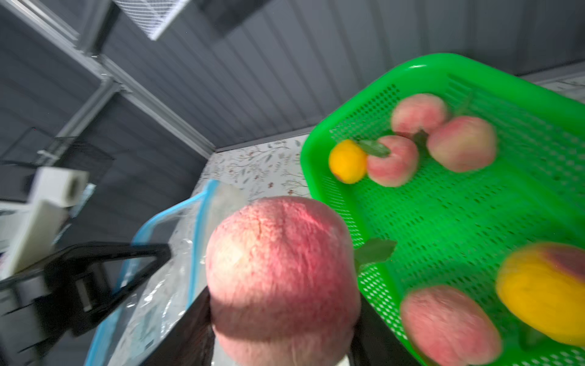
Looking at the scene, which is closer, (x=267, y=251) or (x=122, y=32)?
(x=267, y=251)

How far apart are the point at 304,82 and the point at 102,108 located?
0.620m

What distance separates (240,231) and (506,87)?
0.337 metres

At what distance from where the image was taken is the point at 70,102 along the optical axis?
0.575 metres

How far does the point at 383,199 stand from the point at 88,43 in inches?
31.57

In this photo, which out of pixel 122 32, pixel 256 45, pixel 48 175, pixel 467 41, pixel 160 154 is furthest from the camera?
pixel 160 154

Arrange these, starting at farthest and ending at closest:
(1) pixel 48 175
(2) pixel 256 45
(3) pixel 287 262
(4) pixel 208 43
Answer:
(4) pixel 208 43, (2) pixel 256 45, (1) pixel 48 175, (3) pixel 287 262

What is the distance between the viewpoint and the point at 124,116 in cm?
67.0

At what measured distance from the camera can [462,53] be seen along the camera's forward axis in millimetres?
323

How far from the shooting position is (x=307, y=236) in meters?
0.071

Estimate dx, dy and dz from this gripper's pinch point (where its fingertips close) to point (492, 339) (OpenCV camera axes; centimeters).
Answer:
(17.8, 7.7, 8.0)

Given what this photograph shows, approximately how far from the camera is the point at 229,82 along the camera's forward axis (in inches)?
21.10

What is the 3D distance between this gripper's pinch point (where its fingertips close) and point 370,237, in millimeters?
274

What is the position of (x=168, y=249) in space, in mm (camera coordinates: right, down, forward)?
(-120, 68, 215)

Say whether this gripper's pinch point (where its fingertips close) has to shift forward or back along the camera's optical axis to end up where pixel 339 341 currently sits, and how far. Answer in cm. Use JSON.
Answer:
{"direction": "back", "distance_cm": 3.0}

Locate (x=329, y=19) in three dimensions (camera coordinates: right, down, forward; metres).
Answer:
(0.079, -0.252, 0.346)

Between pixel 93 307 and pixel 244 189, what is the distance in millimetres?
433

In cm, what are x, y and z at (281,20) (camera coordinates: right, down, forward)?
(-0.4, -26.9, 37.2)

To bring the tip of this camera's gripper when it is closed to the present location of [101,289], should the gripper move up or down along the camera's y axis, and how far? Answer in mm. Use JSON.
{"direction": "down", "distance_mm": 43}

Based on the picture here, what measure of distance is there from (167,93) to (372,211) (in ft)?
2.253

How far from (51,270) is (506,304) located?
38.1cm

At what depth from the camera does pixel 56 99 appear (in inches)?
21.78

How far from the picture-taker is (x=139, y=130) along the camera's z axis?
70.2 centimetres

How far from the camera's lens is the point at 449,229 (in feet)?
0.894

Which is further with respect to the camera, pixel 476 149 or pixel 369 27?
pixel 369 27

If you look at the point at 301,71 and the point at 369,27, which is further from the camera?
the point at 301,71

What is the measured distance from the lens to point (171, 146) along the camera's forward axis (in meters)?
0.785
